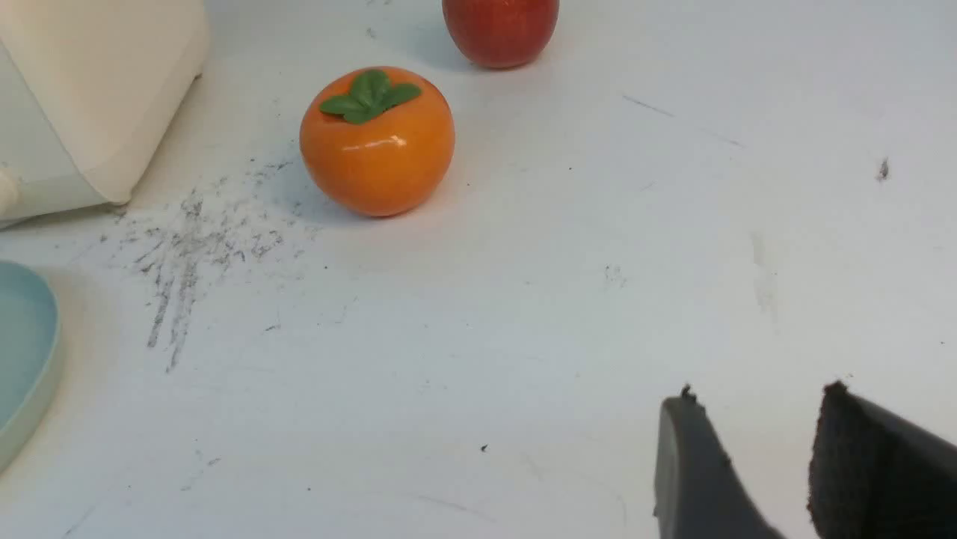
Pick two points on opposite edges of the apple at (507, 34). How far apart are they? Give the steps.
Real size ≈ 6.9 cm
Endpoints: (451, 34), (552, 34)
Apparent size = 552 - 451 = 101 px
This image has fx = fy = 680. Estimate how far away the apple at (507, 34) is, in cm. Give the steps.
Depth = focal length × real size / apparent size = 680 × 6.9 / 101 = 46.5 cm
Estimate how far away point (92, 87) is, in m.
0.37
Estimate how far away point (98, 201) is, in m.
0.39
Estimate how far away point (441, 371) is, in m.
0.29
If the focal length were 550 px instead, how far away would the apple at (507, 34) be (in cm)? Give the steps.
Depth = focal length × real size / apparent size = 550 × 6.9 / 101 = 37.6 cm
